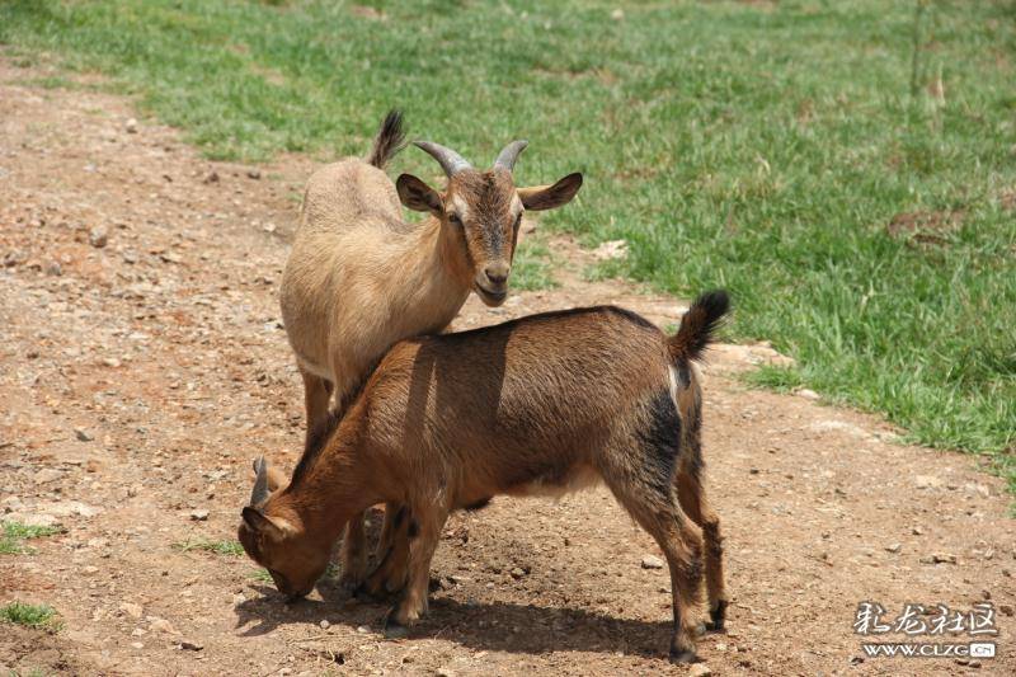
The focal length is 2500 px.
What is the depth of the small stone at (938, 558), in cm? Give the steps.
Edge pixels: (920, 559), (957, 559)
True span ≈ 17.7 cm
Span in pixels = 957 − 920 = 37 px
Depth = focal length × true span ÷ span in pixels = 2500 × 17.7 ÷ 37 = 1195.9 cm
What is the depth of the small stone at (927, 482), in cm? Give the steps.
Edge pixels: (914, 481), (943, 482)
True span ≈ 15.4 cm
Span in pixels = √((943 − 914)² + (482 − 481)²) = 29 px
Depth = focal length × true span ÷ span in pixels = 2500 × 15.4 ÷ 29 = 1327.6 cm
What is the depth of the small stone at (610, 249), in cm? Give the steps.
Edge pixels: (591, 252), (629, 248)
True span ≈ 29.2 cm
Span in pixels = √((629 − 591)² + (252 − 248)²) = 38 px
Depth = focal length × true span ÷ span in pixels = 2500 × 29.2 ÷ 38 = 1921.1 cm
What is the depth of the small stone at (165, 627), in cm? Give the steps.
Edge pixels: (148, 624), (179, 633)
True span ≈ 13.1 cm
Span in pixels = √((179 − 148)² + (633 − 624)²) = 32 px
Depth = focal length × true span ÷ span in pixels = 2500 × 13.1 ÷ 32 = 1023.4 cm
